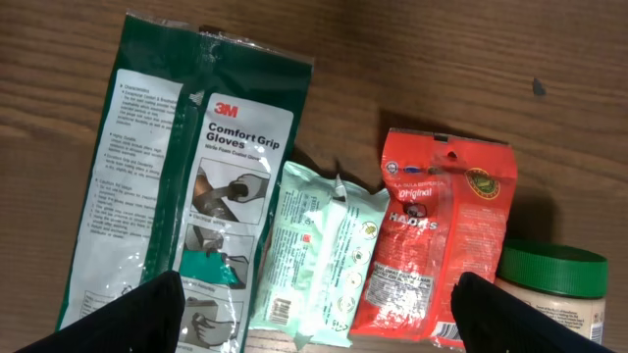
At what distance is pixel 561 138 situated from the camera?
0.873 feet

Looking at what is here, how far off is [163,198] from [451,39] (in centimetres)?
25.1

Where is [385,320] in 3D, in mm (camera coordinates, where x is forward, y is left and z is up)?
(231, -50, -105)

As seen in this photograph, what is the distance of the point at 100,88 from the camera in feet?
0.752

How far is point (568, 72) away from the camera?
10.41 inches

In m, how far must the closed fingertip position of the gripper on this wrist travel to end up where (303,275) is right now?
0.135

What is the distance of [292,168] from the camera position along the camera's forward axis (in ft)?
0.754

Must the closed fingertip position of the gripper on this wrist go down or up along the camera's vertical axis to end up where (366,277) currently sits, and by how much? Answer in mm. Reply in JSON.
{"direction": "down", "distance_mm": 40}

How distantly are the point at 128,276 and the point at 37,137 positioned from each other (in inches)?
4.69

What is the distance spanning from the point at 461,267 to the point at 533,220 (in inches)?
3.72

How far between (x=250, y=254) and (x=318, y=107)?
0.396 ft

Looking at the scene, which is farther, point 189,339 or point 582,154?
point 582,154

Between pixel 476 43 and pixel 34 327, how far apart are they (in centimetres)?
40.1

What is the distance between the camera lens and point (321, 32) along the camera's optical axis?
0.243 metres

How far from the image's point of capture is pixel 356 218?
0.736 ft

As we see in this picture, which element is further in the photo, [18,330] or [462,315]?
[18,330]

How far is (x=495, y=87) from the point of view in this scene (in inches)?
10.18

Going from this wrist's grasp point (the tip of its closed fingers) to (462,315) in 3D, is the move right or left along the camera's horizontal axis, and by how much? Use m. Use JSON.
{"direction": "right", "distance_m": 0.043}

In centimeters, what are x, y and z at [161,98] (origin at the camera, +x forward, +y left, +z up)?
(22.3, 10.9, 5.5)

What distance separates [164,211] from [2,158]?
12.3 centimetres

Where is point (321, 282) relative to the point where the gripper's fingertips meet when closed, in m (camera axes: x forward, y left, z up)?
(0.131, -0.004, -0.042)

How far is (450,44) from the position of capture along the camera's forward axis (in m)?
0.254

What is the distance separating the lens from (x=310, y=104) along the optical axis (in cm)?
24.4

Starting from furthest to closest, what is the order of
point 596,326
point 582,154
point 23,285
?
1. point 582,154
2. point 23,285
3. point 596,326

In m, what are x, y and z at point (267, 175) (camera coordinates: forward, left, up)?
(0.231, 0.036, 0.001)

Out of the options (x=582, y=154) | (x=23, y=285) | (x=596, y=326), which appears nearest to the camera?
(x=596, y=326)
